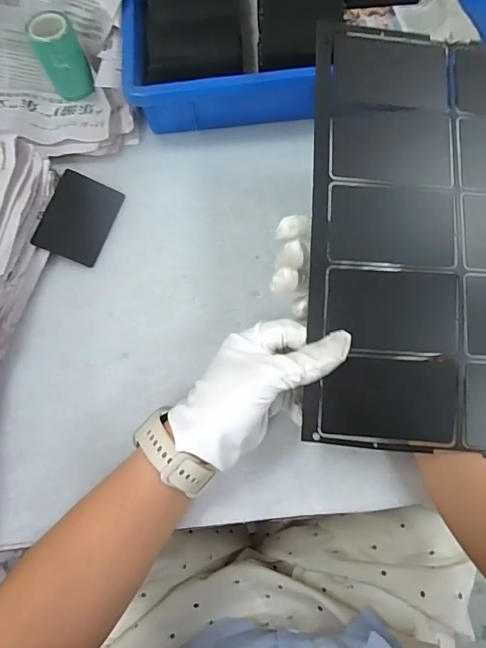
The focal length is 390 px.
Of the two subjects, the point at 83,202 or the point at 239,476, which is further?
the point at 83,202

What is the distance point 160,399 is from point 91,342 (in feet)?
0.257

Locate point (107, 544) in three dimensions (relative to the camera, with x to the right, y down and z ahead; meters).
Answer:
(-0.085, 0.139, 0.246)

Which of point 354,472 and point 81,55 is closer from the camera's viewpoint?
point 354,472

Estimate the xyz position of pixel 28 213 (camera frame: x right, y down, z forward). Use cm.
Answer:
(-19.0, -9.8, 34.3)

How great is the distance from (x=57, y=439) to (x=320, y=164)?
0.292 meters

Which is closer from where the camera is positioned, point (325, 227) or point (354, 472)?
point (325, 227)

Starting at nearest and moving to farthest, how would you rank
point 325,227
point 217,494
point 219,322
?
point 325,227 → point 217,494 → point 219,322

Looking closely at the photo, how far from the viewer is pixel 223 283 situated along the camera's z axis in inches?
14.17

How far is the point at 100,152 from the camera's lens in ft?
1.273

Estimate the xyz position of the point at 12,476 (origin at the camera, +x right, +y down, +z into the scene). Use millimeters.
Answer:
(-180, 119, 305)

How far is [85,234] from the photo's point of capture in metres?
0.364

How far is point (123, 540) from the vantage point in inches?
9.80

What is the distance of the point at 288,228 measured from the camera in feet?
0.913

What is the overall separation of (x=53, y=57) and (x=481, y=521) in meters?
0.524

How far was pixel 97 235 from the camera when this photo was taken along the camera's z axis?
0.367m

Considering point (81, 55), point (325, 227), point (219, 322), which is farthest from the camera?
point (81, 55)

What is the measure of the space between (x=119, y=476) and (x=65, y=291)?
176 millimetres

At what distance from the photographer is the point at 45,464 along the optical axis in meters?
0.311

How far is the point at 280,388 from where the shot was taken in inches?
9.84

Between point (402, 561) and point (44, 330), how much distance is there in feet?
1.254

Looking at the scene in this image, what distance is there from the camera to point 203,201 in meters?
0.383

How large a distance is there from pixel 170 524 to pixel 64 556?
0.067 metres
